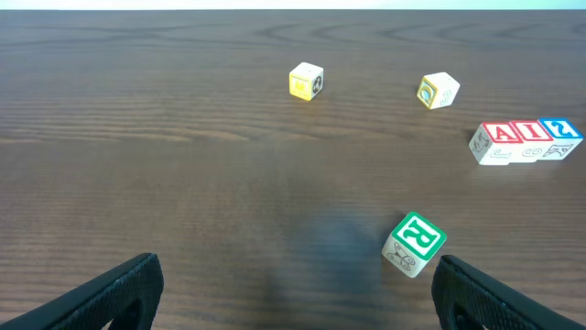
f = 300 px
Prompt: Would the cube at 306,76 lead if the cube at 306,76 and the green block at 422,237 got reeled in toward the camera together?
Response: No

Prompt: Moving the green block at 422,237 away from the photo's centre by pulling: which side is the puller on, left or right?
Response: Right

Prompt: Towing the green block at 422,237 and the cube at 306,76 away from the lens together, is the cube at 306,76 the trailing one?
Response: No

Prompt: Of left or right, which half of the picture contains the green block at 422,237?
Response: Right

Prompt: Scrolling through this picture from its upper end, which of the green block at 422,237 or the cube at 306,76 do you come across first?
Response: The cube

